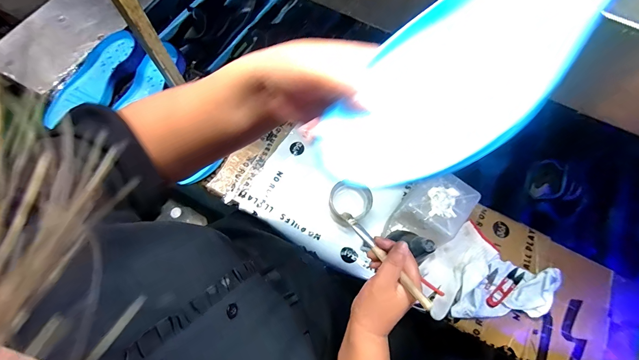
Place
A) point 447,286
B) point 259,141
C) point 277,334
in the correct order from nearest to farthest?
point 277,334 → point 447,286 → point 259,141

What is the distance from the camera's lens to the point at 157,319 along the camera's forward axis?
21.6 cm

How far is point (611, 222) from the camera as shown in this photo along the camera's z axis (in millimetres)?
658

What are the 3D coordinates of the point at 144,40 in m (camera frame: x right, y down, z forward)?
(-0.298, -0.237, 0.493)

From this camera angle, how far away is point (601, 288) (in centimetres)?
57.8

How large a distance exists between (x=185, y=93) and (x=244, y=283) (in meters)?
0.198

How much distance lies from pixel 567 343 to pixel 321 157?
1.902 ft

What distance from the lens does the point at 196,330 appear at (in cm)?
23.3

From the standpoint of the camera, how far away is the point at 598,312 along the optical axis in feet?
1.819

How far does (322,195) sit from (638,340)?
65.6 centimetres

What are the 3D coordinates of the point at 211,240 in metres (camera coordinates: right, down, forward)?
(-0.115, 0.064, 0.309)

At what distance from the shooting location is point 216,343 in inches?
9.38

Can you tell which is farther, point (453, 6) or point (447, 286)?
point (447, 286)

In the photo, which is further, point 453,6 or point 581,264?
point 581,264

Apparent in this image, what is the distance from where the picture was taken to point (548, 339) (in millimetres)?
534

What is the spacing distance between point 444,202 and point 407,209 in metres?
0.064

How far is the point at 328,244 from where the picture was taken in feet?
1.882

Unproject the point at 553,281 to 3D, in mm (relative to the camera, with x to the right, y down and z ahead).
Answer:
(434, 187, 536)

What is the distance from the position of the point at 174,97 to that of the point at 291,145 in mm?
361

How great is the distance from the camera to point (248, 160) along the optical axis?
0.643 metres

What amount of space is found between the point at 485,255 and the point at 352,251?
0.262 metres

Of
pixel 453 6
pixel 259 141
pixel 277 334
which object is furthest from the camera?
pixel 259 141

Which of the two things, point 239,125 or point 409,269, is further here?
point 409,269
